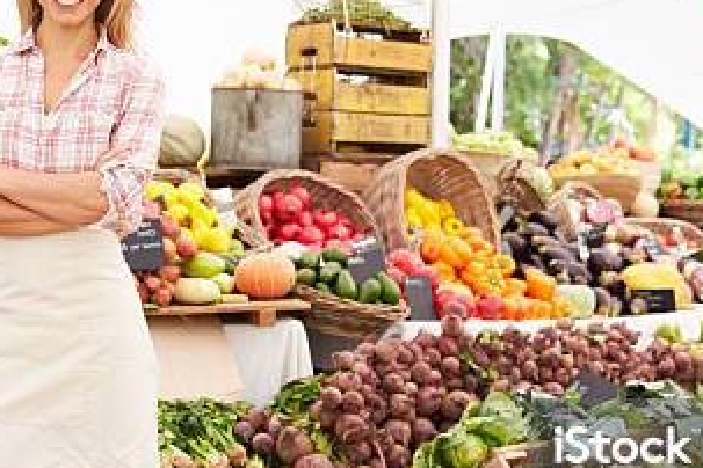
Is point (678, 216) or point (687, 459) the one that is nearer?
point (687, 459)

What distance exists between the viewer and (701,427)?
4.10 metres

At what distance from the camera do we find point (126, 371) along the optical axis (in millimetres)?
2707

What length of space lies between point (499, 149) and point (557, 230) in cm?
82

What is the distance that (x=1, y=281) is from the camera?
8.76 feet

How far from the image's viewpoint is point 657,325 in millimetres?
5378

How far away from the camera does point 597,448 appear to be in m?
3.88

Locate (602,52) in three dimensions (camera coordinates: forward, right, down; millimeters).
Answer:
(10944, 1932, -1402)

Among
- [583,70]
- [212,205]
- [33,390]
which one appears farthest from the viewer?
[583,70]

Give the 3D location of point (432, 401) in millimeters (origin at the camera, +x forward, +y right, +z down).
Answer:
(3998, 230, 477)

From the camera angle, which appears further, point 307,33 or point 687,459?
point 307,33

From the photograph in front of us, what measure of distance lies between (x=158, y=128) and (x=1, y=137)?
0.97 ft

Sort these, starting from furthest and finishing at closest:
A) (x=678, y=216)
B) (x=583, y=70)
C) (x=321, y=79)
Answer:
(x=583, y=70) > (x=678, y=216) > (x=321, y=79)

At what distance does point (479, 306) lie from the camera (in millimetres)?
5137

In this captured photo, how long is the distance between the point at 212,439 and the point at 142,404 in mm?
1136

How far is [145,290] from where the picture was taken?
430 centimetres

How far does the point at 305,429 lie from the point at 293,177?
1.68 meters

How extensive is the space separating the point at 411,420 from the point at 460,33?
21.2ft

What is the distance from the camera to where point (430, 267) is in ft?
17.1

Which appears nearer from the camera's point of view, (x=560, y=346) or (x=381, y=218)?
(x=560, y=346)

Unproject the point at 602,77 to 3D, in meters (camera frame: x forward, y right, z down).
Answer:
(24.17, 4.27, -2.66)

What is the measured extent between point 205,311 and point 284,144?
4.98 feet

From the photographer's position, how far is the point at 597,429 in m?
3.89
